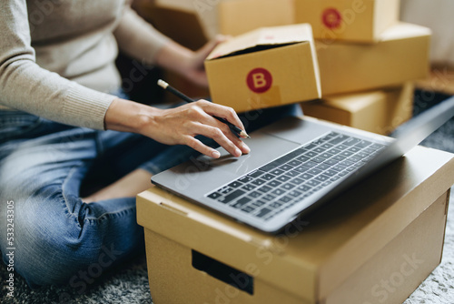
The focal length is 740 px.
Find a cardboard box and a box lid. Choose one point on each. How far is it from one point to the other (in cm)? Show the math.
Cardboard box: pixel (264, 68), depth ≈ 114.3 cm
Box lid: pixel (263, 39), depth ≈ 119.4 cm
Difference across the image ≈ 5.3 cm
Depth difference = 119.4 − 114.3 = 5.1 cm
Straight-line distance = √(difference across the image² + depth difference²) = √(5.3² + 5.1²) = 7.4 cm
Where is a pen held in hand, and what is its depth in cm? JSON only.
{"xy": [190, 100], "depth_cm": 111.6}
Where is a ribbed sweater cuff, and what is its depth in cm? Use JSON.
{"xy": [86, 107], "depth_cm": 109.3}
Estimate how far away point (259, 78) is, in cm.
115.1
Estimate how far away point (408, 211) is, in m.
0.972
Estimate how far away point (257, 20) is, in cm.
154.0
